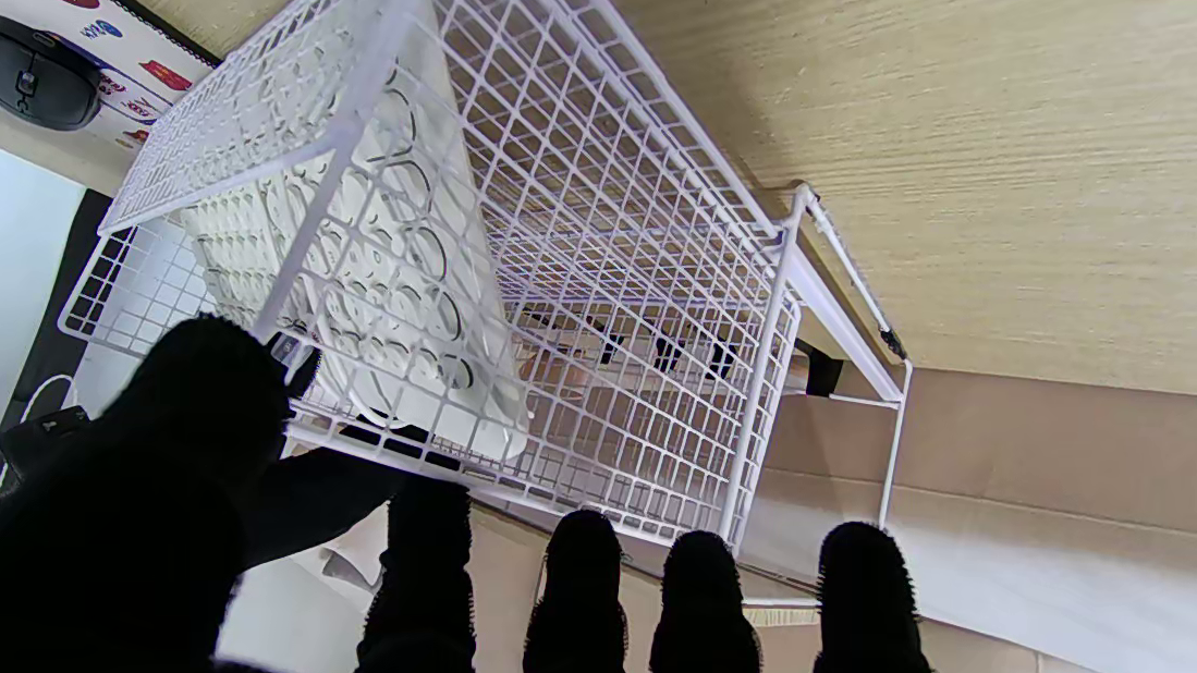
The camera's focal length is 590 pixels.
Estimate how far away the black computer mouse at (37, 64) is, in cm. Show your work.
Real size ≈ 4.5 cm
Opposite edges: (12, 111), (53, 36)
Size in pixels = sqrt((53 - 12)^2 + (111 - 36)^2) = 85 px
Distance from the camera = focal length * real size / size in pixels = 590 * 4.5 / 85 = 31.2 cm
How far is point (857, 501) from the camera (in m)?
0.418
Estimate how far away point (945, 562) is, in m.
0.375
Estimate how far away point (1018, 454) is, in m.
0.365
